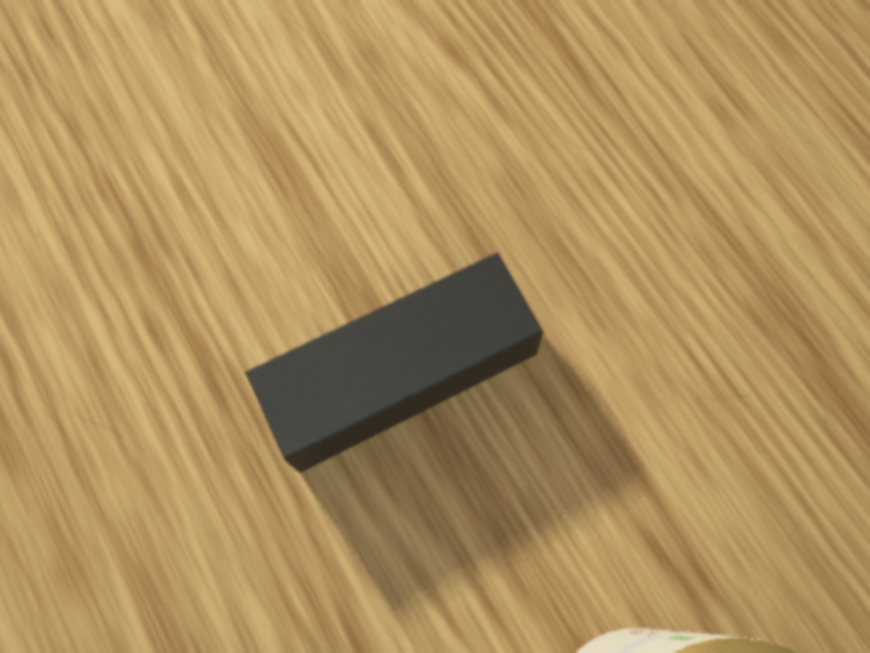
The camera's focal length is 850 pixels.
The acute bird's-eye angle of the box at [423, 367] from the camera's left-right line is 27°.
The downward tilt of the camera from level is 71°.
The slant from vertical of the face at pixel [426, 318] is 90°.
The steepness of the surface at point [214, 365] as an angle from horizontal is 0°.
